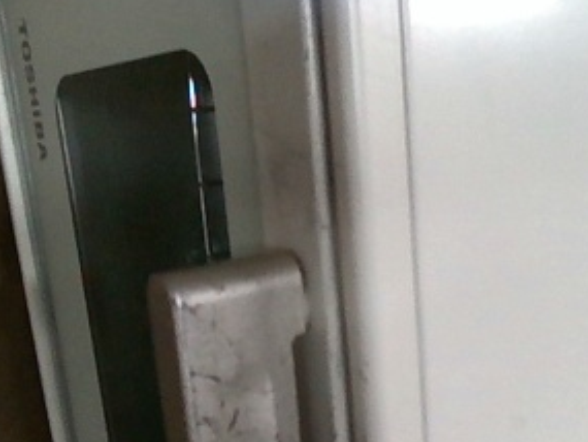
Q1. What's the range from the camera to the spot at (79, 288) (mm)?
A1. 255 millimeters

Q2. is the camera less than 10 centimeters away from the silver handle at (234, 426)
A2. no

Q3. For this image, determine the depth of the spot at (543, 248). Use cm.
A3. 16.6 centimeters

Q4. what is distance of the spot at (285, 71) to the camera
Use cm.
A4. 14.3 centimeters

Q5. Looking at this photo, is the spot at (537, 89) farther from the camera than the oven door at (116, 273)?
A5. no

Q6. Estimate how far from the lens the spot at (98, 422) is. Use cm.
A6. 26.3 centimeters

